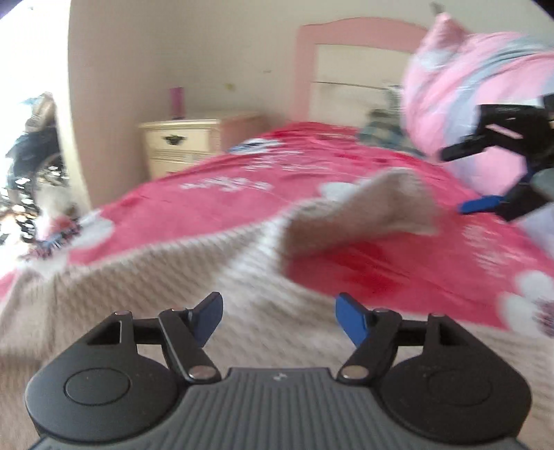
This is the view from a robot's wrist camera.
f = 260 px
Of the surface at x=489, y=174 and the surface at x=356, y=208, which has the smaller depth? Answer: The surface at x=356, y=208 is closer to the camera.
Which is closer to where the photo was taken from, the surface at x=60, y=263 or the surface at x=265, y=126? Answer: The surface at x=60, y=263 is closer.
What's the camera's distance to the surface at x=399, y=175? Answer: The depth is 33.7 centimetres.
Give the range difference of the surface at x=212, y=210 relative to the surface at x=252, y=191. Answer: Approximately -6.7 centimetres.
